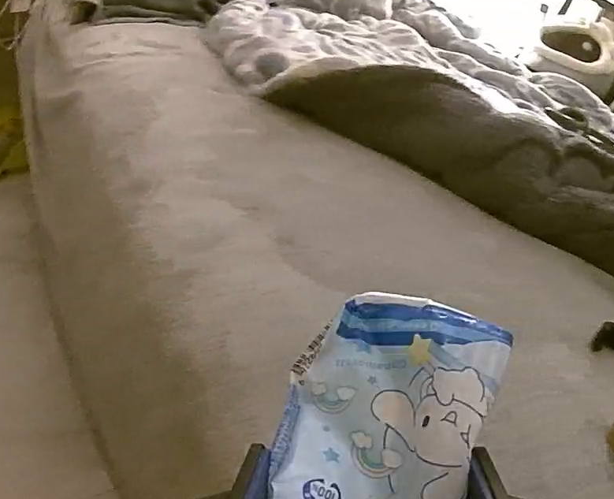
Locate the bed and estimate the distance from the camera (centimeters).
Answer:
(213, 223), 36.1 centimeters

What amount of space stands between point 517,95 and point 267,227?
3.382ft

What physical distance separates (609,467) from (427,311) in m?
0.207

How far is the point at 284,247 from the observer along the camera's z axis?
1.131 feet

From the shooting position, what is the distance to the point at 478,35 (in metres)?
1.672

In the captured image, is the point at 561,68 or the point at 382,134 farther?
the point at 561,68

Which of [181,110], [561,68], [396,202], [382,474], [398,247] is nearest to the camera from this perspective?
[382,474]

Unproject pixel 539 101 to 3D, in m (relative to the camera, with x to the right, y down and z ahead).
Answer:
(0.583, -0.408, 1.116)

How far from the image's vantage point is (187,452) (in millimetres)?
265

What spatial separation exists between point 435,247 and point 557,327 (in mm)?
117

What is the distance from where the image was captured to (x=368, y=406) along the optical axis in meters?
0.110

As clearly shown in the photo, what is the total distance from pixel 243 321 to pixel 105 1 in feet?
3.152

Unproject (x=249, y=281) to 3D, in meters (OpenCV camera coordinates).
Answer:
(-0.037, 0.020, 0.312)

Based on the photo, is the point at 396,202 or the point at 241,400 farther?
the point at 396,202

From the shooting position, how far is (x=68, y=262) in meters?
0.549

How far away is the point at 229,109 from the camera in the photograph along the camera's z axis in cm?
54.0

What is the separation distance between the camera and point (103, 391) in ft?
1.429

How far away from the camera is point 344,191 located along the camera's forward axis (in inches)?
16.84

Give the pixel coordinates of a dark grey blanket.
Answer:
(608, 184)
